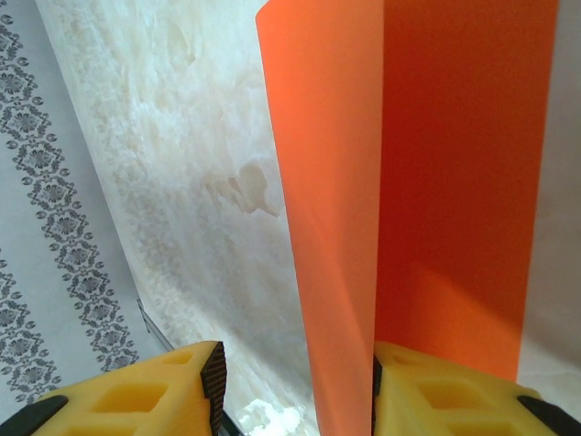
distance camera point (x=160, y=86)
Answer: About 24.0 centimeters.
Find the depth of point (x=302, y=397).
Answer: About 22.0 centimeters.
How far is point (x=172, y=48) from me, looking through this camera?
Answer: About 20.6 centimeters.
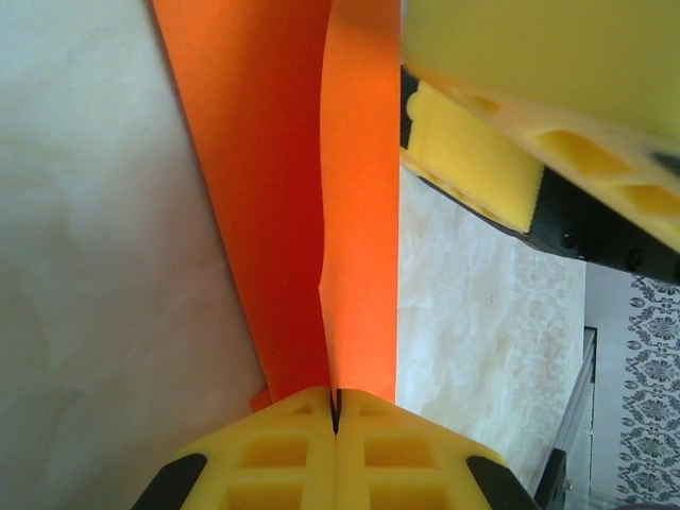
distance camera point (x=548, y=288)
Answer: About 31.9 centimeters.
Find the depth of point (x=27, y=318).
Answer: About 6.2 centimeters.
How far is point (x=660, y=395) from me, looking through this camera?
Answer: About 52.1 centimeters.
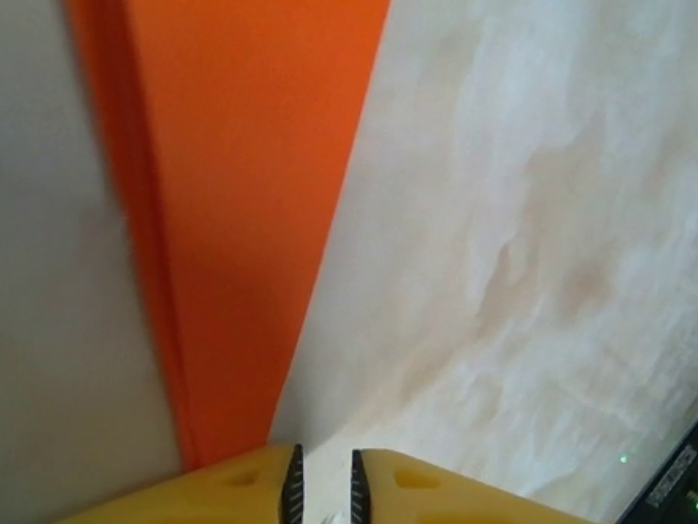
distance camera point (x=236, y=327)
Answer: About 7.8 centimeters.
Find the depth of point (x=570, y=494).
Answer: About 20.9 centimeters.
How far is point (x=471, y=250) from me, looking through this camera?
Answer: About 11.2 centimeters.
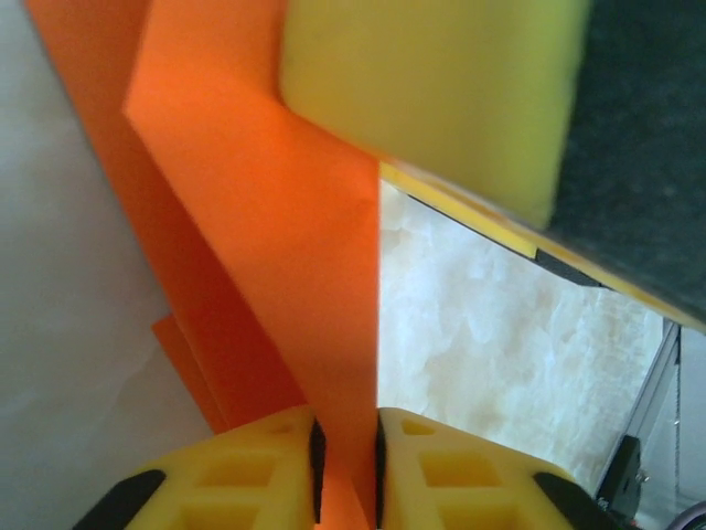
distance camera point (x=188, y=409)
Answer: About 8.6 centimeters.
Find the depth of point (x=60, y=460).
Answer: About 7.1 centimeters.
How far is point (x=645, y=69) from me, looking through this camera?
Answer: About 3.0 centimeters.
